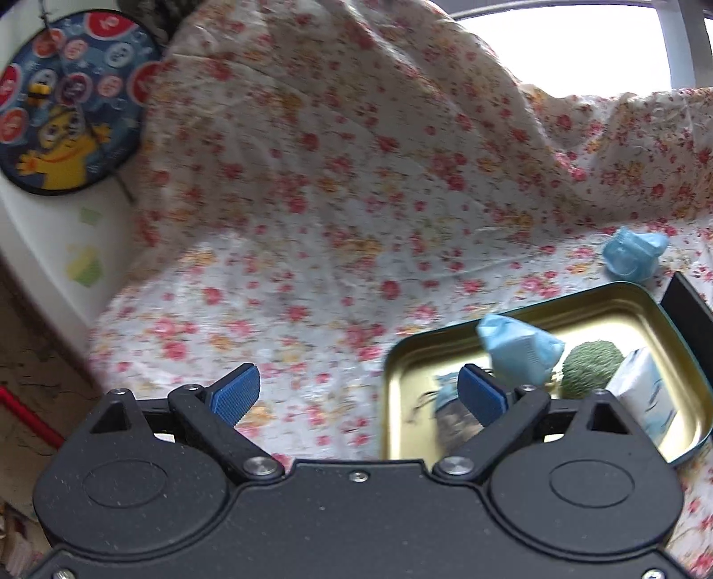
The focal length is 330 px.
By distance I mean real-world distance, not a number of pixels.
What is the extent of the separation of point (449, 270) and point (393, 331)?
4.35 inches

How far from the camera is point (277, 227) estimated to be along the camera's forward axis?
0.43 metres

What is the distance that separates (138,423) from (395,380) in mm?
290

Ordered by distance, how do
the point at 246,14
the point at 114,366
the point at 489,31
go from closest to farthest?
the point at 114,366 → the point at 246,14 → the point at 489,31

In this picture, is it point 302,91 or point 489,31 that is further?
point 489,31

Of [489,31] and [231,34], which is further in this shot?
[489,31]

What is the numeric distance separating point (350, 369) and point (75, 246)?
1.622 feet

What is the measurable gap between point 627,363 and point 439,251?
0.28 m

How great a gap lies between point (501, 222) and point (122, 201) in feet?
1.96

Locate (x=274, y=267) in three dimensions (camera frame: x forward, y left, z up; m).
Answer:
(0.423, 0.111, 0.029)

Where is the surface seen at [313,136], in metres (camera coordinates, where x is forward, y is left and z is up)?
(0.411, 0.063, 0.206)

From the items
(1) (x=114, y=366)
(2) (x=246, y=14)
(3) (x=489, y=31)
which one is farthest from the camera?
(3) (x=489, y=31)

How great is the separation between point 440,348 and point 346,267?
16.2 centimetres

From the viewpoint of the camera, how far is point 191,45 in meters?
0.35

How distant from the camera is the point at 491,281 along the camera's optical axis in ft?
1.35

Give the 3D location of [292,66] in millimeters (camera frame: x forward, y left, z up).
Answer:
(381, 94, 312)

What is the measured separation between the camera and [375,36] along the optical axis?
1.176ft

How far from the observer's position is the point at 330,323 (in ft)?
1.35

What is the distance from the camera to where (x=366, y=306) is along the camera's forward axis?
1.372 ft

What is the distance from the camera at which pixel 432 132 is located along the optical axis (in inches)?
15.74

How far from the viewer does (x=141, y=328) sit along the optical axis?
12.51 inches

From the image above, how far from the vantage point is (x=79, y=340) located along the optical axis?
15.92 inches
